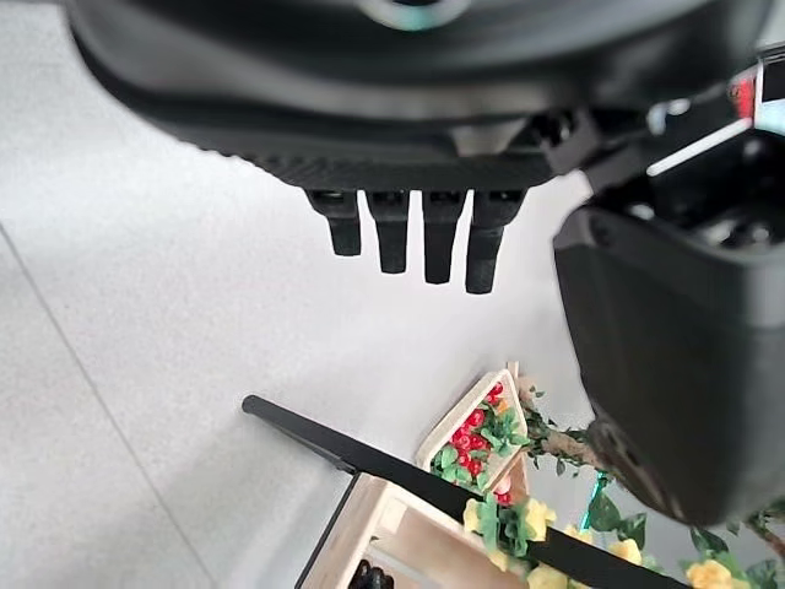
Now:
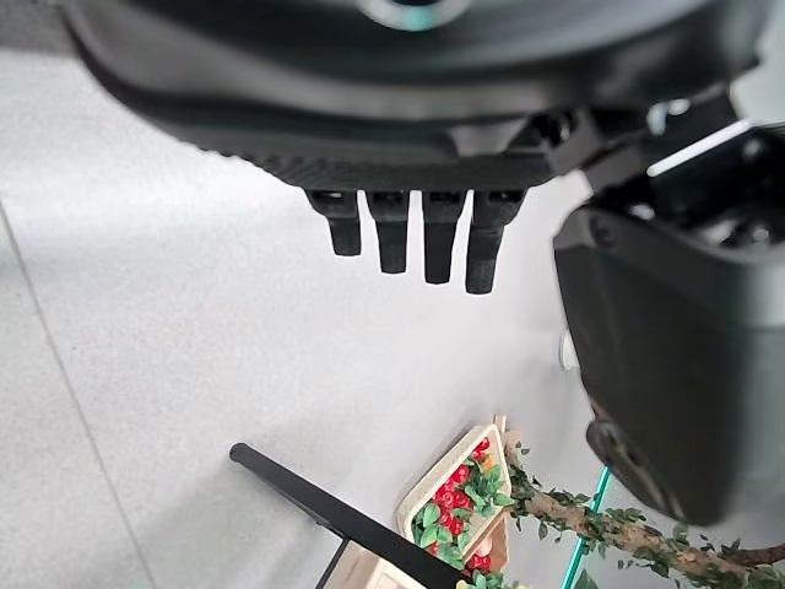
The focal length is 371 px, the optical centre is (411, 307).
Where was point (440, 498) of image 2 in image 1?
[457, 441]
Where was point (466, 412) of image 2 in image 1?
[478, 360]
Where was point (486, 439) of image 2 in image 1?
[499, 384]
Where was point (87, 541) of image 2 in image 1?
[109, 494]
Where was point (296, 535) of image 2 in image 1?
[317, 480]
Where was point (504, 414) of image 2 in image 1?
[517, 360]
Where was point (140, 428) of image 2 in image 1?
[147, 384]
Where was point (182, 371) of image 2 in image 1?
[181, 326]
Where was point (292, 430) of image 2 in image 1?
[302, 381]
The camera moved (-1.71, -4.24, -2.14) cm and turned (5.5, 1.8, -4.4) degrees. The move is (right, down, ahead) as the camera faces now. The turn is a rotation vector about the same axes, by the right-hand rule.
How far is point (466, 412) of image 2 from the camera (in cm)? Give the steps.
Match in image 1: (478, 360)
Lens distortion: small
Without the rotation = (478, 360) rotated by (-5.5, -1.8, 4.4) degrees = (462, 401)
Shift in y = 401 - 412 = -11 px
Pixels from centre = 401 - 307 = 94 px
Depth = (focal length * move down - pixels from centre * move ahead) / shift = (371 * (-4.24) - 94 * (-2.14)) / (-11) = (-1573.04 - (-201.16)) / (-11) = -1371.88 / (-11) = 124.7 cm
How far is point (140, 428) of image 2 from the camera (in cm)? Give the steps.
Match in image 1: (147, 384)
Lens distortion: small
Without the rotation = (147, 384) rotated by (-5.5, -1.8, 4.4) degrees = (116, 402)
Shift in y = 402 - 428 = -26 px
Pixels from centre = 402 - 307 = 95 px
Depth = (focal length * move down - pixels from centre * move ahead) / shift = (371 * (-4.24) - 95 * (-2.14)) / (-26) = (-1573.04 - (-203.3)) / (-26) = -1369.74 / (-26) = 52.7 cm
